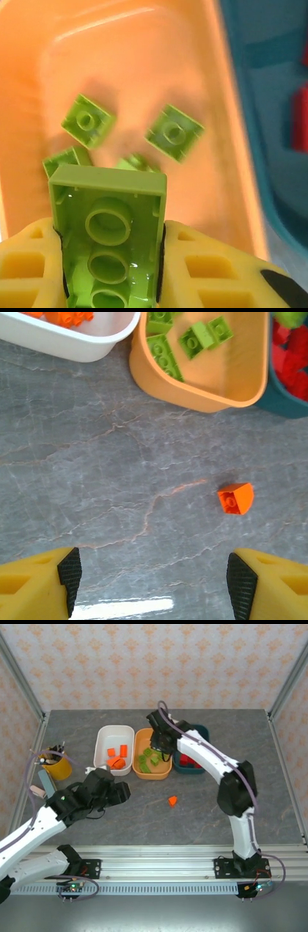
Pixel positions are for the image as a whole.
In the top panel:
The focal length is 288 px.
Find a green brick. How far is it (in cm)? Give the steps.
Pixel: (110, 205)
Edge pixels: (54, 227), (163, 227)
Span in pixels = 163 − 54 = 109 px
Real span ≈ 3.0 cm
Depth = focal length × real span / span in pixels = 288 × 3.0 / 109 = 7.9 cm
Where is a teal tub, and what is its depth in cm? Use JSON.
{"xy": [275, 44], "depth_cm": 20.6}
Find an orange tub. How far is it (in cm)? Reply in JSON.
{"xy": [136, 44], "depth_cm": 23.5}
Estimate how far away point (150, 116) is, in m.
0.230
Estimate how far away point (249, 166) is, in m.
0.151
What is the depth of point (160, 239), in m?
0.075
